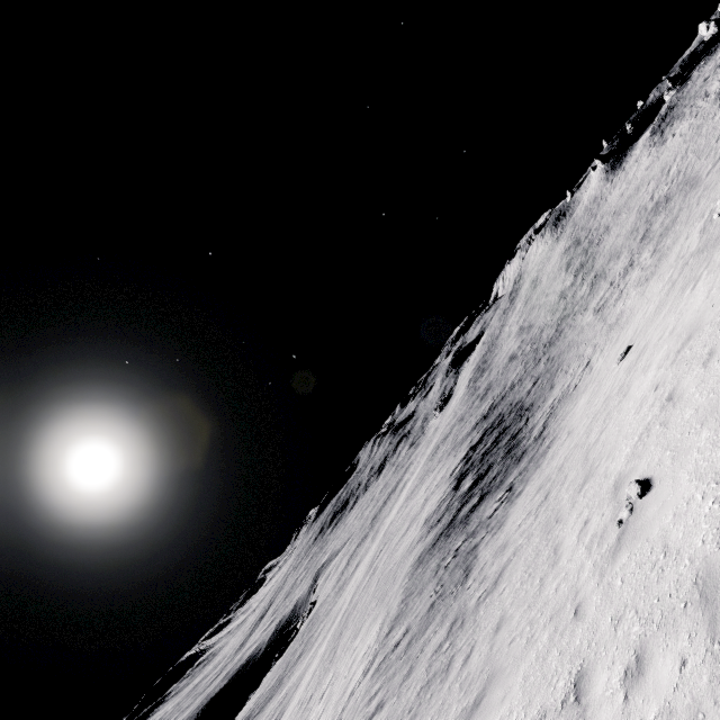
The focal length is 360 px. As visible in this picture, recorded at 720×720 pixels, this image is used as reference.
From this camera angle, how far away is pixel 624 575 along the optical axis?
16.7 ft

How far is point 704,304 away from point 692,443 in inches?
226

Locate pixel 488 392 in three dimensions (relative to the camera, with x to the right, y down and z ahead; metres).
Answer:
(19.09, 4.75, 53.34)

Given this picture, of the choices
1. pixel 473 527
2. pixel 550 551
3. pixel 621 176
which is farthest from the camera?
pixel 621 176

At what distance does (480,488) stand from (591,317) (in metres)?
20.2

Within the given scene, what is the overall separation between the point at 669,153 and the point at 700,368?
2093 inches

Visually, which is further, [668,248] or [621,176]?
[621,176]

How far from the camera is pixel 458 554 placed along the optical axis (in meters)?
16.0

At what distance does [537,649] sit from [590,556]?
1.83m

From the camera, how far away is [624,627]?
4.42 m

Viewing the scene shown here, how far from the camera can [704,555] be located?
3830mm

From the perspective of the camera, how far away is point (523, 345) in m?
54.8

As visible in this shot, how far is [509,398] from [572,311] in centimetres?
1375

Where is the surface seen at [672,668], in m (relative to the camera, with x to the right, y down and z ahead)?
(2.92, 2.89, 3.37)

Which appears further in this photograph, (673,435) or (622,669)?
(673,435)

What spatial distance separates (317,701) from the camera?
23.2 meters

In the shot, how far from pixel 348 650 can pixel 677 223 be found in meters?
35.6

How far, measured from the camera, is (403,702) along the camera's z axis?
9984 millimetres

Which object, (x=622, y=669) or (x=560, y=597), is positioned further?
(x=560, y=597)

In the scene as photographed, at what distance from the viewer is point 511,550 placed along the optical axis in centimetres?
1130

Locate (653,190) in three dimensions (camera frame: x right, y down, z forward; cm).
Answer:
(3355, -1939, 4122)

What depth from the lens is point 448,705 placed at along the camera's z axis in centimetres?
758

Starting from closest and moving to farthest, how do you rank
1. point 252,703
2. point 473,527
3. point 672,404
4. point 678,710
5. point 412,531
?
point 678,710
point 672,404
point 473,527
point 412,531
point 252,703
